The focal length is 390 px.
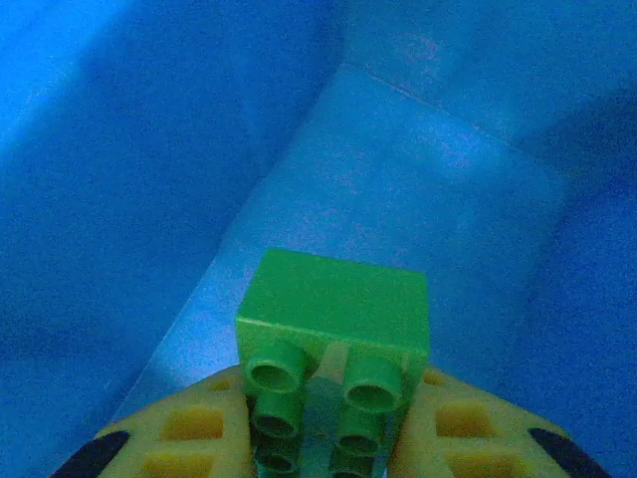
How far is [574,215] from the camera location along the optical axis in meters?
0.170

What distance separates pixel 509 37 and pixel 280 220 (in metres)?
0.112

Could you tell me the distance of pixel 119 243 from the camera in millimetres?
97

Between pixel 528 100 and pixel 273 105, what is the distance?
0.104m

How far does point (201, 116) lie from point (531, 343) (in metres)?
0.140

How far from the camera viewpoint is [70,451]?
127 millimetres

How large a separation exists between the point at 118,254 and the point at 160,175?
23 millimetres

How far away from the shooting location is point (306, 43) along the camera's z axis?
144 millimetres

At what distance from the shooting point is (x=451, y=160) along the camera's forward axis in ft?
0.598

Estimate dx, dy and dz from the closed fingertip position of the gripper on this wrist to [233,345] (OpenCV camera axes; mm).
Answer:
(-36, 6, 61)

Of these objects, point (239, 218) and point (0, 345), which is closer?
point (0, 345)

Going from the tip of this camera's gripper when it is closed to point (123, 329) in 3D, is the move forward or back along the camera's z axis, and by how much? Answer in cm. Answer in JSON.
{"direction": "forward", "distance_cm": 2.7}

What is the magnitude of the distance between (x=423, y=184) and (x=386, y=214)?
0.023 metres

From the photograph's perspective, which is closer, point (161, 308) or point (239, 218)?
point (161, 308)

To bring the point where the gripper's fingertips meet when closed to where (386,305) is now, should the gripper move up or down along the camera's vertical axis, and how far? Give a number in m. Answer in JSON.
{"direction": "up", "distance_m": 0.024}

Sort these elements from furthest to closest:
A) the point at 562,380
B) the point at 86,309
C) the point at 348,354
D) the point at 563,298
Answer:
the point at 563,298 > the point at 562,380 > the point at 86,309 > the point at 348,354

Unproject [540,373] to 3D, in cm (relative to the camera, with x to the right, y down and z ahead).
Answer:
(7.5, 4.4, 13.1)

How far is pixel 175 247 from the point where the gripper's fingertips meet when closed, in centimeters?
6.7

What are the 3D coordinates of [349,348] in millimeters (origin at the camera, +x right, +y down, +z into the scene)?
(5, 16, 61)

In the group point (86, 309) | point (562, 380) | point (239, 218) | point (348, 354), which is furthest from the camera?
point (239, 218)

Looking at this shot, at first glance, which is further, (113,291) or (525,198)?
(525,198)

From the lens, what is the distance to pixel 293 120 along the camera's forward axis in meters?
0.171

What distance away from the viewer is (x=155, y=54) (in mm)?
78

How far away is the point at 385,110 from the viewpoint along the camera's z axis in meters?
0.188

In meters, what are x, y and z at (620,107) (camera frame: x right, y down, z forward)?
(0.110, -0.050, 0.141)

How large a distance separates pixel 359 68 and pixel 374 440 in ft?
0.575

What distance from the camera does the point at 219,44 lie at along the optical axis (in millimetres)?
96
